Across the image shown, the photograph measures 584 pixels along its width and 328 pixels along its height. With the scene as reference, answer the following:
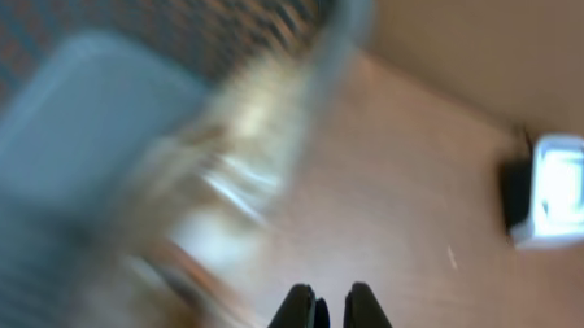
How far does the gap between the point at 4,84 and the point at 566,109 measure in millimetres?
658

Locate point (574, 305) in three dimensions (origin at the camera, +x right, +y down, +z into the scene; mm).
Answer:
(386, 194, 550)

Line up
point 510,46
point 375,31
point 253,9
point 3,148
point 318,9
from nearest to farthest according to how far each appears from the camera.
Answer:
1. point 318,9
2. point 253,9
3. point 3,148
4. point 510,46
5. point 375,31

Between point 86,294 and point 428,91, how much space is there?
0.490m

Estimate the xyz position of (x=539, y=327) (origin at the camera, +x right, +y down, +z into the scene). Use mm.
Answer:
(324, 215, 531)

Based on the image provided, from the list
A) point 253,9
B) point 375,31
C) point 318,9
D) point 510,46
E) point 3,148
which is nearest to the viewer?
point 318,9

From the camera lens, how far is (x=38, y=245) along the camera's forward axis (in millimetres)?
421

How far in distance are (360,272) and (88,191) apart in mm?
311

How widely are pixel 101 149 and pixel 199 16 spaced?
17.4 cm

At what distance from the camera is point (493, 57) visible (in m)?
0.516

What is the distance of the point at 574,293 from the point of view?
0.555 meters

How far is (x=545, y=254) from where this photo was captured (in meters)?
0.563

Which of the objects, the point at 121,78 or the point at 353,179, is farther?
the point at 353,179

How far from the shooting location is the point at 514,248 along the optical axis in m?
0.555

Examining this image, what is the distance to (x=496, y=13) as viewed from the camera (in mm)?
457

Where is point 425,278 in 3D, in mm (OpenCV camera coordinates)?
(166, 142, 517)

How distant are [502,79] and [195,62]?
394 millimetres

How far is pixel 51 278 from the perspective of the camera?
41.5 centimetres

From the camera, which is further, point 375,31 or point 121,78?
point 375,31

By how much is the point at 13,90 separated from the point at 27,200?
0.366ft

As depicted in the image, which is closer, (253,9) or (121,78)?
(253,9)

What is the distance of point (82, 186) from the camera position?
0.442 meters

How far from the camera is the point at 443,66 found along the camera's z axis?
0.571 metres
